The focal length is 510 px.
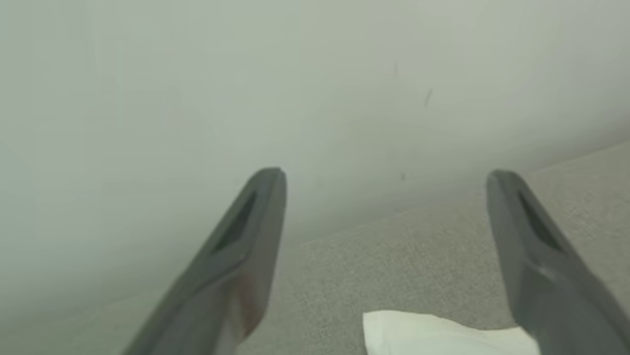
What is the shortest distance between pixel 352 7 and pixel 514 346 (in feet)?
0.990

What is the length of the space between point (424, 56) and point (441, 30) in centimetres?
2.8

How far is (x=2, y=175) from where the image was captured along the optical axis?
0.424 m

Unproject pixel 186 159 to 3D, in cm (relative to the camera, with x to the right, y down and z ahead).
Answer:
(-11.3, -1.6, 46.3)

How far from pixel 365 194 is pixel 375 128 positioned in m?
0.072

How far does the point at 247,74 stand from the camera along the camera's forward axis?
43.7cm

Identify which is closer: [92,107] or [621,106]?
[92,107]

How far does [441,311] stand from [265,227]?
220mm

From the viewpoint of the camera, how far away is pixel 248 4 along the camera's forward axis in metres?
0.405

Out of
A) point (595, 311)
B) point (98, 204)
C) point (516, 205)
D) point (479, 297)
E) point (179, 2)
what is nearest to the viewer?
point (595, 311)

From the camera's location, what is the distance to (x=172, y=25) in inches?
15.66

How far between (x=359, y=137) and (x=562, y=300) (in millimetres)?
427

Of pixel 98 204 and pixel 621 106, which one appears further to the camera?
pixel 621 106

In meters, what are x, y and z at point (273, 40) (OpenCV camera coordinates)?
(-0.033, -0.115, 0.426)

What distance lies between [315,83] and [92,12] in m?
0.183

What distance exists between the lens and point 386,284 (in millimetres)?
310

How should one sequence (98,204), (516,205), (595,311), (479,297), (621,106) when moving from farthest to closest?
(621,106)
(98,204)
(479,297)
(516,205)
(595,311)

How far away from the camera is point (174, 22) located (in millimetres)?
397

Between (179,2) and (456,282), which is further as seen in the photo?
(179,2)

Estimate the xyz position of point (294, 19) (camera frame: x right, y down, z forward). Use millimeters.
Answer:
(-16, -133, 421)

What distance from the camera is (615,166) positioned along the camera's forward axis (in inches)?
15.36

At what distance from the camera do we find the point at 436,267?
0.318 meters

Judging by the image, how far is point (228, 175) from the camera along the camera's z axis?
484 mm
